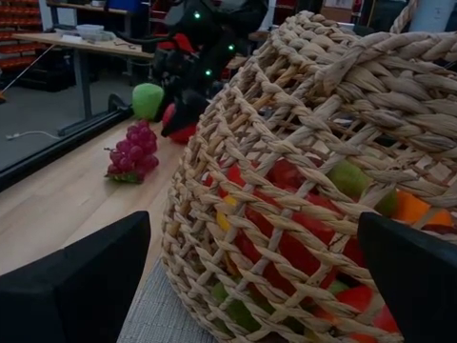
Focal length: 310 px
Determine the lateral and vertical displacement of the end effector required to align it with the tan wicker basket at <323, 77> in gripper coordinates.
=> Shift 1.3 inches to the right and 1.9 inches up.
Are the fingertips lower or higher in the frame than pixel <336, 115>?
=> The fingertips are lower in the frame.
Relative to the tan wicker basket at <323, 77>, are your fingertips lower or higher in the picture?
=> In the picture, the fingertips appear lower than the tan wicker basket at <323, 77>.
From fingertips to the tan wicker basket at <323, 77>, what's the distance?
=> Close to 3.2 inches.
